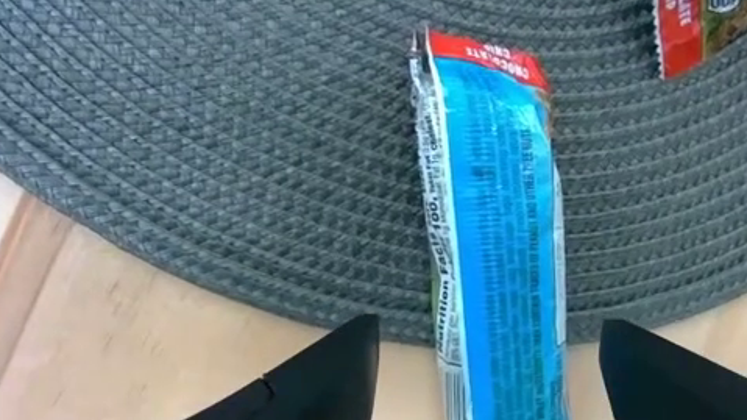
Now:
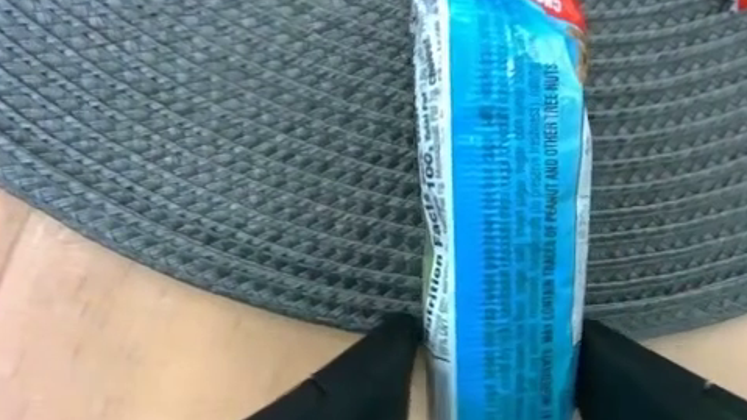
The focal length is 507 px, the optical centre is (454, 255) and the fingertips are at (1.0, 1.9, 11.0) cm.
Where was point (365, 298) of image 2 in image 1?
[357, 306]
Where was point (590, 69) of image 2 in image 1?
[551, 124]
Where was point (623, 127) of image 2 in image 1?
[572, 169]
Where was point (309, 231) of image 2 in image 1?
[312, 248]
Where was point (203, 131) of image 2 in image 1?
[225, 163]
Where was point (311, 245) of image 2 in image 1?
[313, 260]
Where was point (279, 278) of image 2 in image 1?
[286, 287]
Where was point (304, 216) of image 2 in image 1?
[308, 235]
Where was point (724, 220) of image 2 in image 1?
[653, 246]
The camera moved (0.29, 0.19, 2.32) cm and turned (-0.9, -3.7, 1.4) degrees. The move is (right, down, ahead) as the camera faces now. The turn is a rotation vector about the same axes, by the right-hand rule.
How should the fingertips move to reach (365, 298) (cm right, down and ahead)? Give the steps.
In image 1: (357, 306)
Lens distortion: small
Without the rotation = (357, 306) rotated by (0.9, 3.7, -1.4) degrees = (392, 299)
Shift in x = 392 − 365 = 27 px
Pixels from centre = 392 − 454 = -62 px
Depth = (focal length × move right − pixels from centre × move ahead) ÷ shift = (507 × 0.29 − (-62) × 2.32) ÷ 27 = (147.03 − (-143.84)) ÷ 27 = 290.87 ÷ 27 = 10.8 cm
Right of the camera = (x − centre x) × depth ÷ focal length = (365 − 454) × 10.8 ÷ 507 = -1.9 cm
Down from the camera = (y − centre y) × depth ÷ focal length = (298 − 255) × 10.8 ÷ 507 = 0.9 cm
From the fingertips = (right, down, depth) − fingertips = (-1.9, 0.9, 10.8) − (1.0, 1.9, 11.0) = (-2.9, -1.0, -0.2) cm
Between the fingers? maybe
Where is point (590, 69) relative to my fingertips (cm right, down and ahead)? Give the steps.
In image 1: (551, 124)
Lens distortion: small
Without the rotation = (551, 124) rotated by (0.9, 3.7, -1.4) degrees = (582, 111)
Shift in y = 111 − 69 = 42 px
Pixels from centre = 111 − 255 = -144 px
Depth = (focal length × move down − pixels from centre × move ahead) ÷ shift = (507 × 0.19 − (-144) × 2.32) ÷ 42 = (96.33 − (-334.08)) ÷ 42 = 430.41 ÷ 42 = 10.2 cm
Right of the camera = (x − centre x) × depth ÷ focal length = (590 − 454) × 10.2 ÷ 507 = 2.7 cm
Down from the camera = (y − centre y) × depth ÷ focal length = (69 − 255) × 10.2 ÷ 507 = -3.7 cm
From the fingertips = (right, down, depth) − fingertips = (2.7, -3.7, 10.2) − (1.0, 1.9, 11.0) = (1.7, -5.6, -0.8) cm
Between the fingers? no
